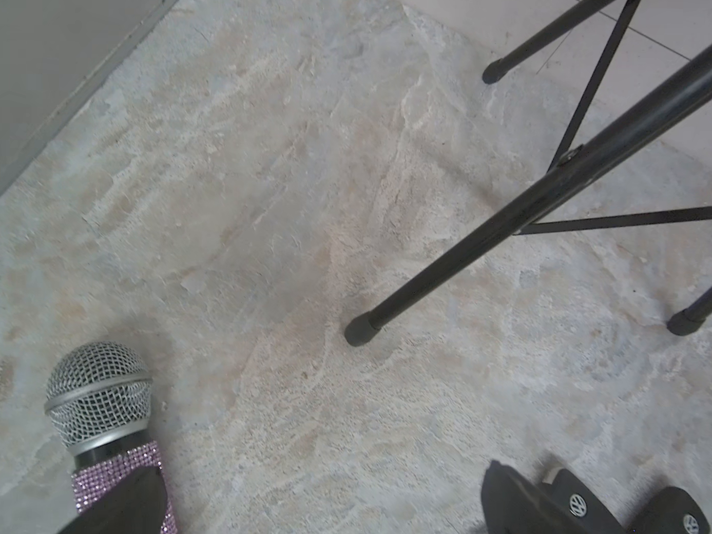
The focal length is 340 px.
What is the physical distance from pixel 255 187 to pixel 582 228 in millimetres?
250

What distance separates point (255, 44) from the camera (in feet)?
1.076

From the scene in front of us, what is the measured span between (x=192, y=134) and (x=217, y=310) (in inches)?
5.63

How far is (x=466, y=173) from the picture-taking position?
0.338 m

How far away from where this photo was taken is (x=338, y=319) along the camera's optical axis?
252 mm

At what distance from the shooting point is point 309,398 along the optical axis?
22.7cm

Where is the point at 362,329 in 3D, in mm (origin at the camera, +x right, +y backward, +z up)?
(3, -236, -41)

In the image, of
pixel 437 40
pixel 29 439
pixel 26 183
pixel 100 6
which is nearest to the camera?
pixel 29 439

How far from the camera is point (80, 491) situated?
14.8 centimetres

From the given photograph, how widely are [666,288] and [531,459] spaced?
21.8 cm

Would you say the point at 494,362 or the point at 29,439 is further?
the point at 494,362

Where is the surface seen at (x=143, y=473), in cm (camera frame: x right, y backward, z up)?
(-5.4, -8.2, -5.0)

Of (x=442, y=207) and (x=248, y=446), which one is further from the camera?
(x=442, y=207)

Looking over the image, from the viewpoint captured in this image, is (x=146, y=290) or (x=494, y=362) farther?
(x=494, y=362)

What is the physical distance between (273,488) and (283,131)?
0.840ft

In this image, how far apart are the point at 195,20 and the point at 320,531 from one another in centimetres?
40.7

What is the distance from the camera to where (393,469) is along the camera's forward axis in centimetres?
22.6

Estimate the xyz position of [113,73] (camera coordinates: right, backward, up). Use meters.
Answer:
(-0.202, -0.276, 0.151)

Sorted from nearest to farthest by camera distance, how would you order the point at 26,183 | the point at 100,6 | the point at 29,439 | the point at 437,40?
the point at 29,439, the point at 26,183, the point at 100,6, the point at 437,40

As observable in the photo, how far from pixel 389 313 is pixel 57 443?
0.209 metres

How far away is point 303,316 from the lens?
246 millimetres

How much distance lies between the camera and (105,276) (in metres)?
0.218

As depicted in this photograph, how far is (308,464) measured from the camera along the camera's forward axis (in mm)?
213
